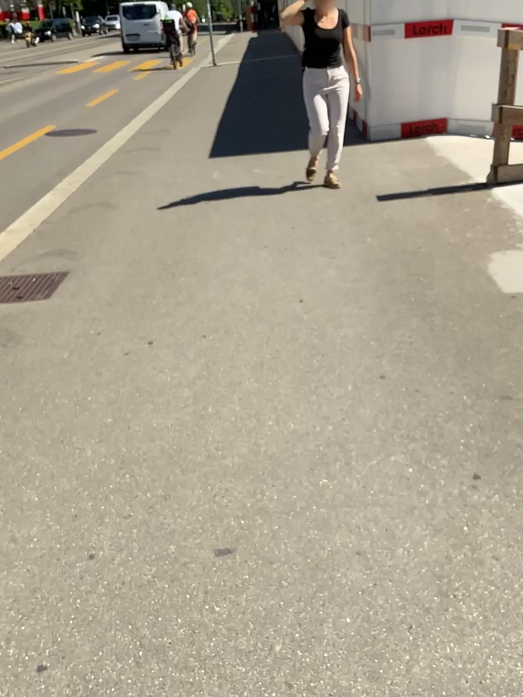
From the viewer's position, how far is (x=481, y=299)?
379 centimetres

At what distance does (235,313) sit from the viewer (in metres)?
3.91

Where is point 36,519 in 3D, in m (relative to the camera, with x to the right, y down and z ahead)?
(-0.70, 0.53, 2.43)

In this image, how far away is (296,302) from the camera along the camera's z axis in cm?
397

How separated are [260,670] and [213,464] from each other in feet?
3.05

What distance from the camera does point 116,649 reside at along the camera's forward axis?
1.89 meters

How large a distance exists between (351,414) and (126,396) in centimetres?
93

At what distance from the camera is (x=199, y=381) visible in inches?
127

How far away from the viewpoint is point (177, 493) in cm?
248

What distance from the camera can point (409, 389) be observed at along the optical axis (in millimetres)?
2991

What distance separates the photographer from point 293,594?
200cm

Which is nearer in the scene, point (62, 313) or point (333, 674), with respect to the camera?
point (333, 674)

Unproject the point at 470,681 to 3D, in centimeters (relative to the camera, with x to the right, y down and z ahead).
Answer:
(47, 75, 169)

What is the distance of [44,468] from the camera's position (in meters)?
2.71

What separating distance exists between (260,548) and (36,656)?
65cm

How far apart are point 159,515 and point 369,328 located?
5.22ft

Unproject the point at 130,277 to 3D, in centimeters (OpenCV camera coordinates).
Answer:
(-77, -42, 460)

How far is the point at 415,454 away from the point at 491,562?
58cm

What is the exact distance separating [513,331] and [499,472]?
1.14 m
